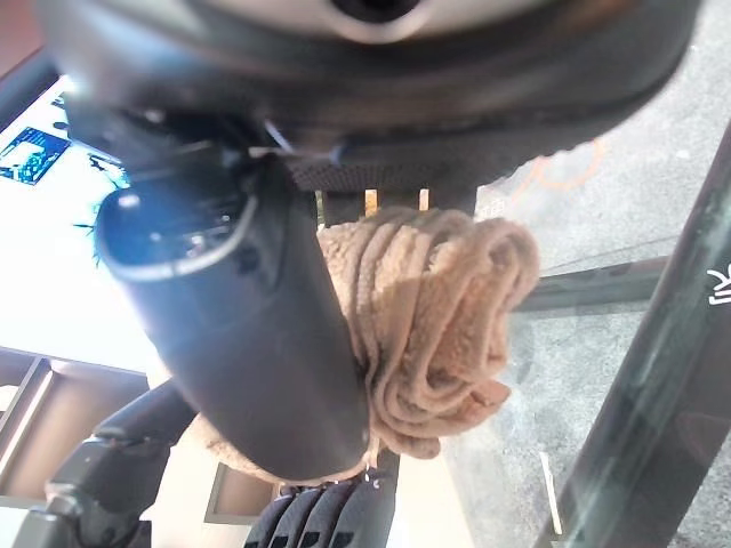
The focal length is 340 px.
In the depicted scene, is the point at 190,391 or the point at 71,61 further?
the point at 190,391

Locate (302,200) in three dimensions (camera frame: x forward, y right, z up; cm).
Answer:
(6.5, -1.2, 1.7)

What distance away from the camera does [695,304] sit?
0.205 m

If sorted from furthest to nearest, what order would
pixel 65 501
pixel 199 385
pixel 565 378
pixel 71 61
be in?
1. pixel 565 378
2. pixel 65 501
3. pixel 199 385
4. pixel 71 61

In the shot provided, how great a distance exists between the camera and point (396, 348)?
0.256ft

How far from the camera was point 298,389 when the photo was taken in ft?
0.250

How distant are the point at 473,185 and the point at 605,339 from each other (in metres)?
0.678

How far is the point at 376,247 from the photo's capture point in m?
0.080

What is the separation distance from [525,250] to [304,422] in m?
0.064

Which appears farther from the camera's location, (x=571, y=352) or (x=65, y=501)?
(x=571, y=352)

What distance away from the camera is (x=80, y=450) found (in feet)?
0.438

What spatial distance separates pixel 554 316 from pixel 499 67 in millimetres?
766

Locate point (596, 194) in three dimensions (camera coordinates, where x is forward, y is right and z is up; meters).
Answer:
(0.723, 0.489, 0.195)

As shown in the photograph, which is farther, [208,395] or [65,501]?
[65,501]

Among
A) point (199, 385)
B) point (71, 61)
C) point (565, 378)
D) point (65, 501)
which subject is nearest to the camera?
point (71, 61)

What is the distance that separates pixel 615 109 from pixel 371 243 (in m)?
0.049

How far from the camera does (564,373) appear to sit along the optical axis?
0.661 meters

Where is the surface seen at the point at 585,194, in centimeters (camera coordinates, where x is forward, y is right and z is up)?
(74.8, 48.1, 20.2)

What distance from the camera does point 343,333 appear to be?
0.256 feet

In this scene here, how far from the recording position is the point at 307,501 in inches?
6.47

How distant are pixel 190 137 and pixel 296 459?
7.4 cm

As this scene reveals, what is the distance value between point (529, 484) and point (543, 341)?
27.6 centimetres

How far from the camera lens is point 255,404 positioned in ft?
0.250
